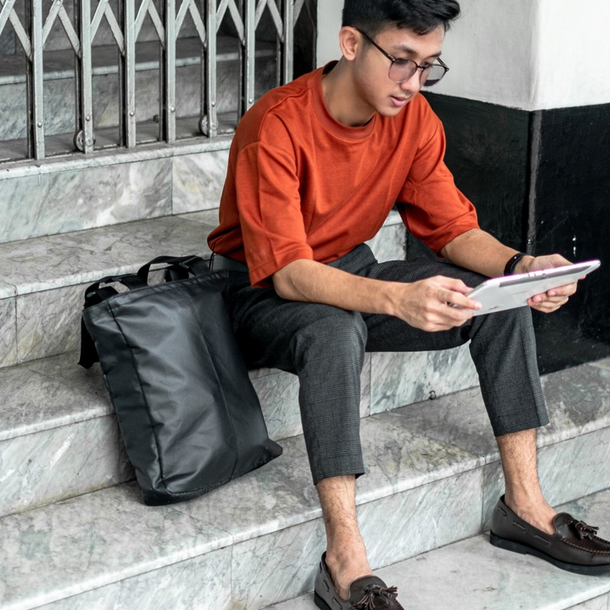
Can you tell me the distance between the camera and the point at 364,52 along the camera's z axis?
315 cm

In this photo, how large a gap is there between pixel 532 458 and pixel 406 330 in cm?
46

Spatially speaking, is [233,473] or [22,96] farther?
[22,96]

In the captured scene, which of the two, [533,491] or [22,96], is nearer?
[533,491]

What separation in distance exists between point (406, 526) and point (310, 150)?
956 millimetres

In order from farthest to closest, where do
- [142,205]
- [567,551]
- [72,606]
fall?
[142,205], [567,551], [72,606]

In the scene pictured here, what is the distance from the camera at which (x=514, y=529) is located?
3.44m

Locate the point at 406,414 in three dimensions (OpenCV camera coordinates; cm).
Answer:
(28, 30, 383)

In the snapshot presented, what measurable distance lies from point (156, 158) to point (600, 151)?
133 cm

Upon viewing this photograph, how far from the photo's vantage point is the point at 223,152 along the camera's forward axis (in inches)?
169

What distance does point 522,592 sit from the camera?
327cm

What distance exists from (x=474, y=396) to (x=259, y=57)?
1563 millimetres

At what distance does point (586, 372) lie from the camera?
4242 millimetres

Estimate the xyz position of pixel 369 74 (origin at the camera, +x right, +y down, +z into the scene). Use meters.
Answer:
(0.15, -0.53, 3.16)

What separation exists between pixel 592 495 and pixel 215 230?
51.8 inches

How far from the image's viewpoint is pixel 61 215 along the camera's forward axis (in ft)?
13.0

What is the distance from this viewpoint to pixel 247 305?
3.29 meters

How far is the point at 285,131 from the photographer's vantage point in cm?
322

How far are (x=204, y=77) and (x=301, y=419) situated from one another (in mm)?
1514

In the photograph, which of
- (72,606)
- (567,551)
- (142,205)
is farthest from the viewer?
(142,205)

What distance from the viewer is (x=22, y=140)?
14.0ft

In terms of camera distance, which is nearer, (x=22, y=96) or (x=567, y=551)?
(x=567, y=551)

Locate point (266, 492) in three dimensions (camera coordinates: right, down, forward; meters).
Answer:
(-0.09, 0.44, 3.27)
